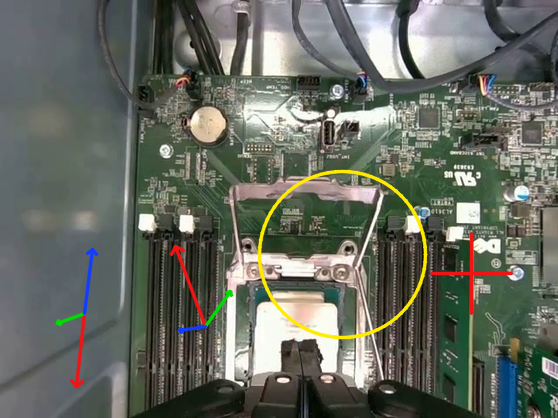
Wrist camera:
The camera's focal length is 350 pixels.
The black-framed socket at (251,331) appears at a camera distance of 18.6 centimeters.
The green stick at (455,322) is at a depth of 16.7 centimeters.
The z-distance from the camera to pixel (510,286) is 18.9 centimeters.
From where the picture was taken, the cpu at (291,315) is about 18.1 centimeters away.
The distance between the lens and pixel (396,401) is 9.7 centimeters.
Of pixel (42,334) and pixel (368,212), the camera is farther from pixel (368,212).
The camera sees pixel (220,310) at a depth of 18.8 centimeters.
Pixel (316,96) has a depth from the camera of 19.4 centimeters.
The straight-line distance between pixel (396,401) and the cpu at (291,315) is 8.8 centimeters.
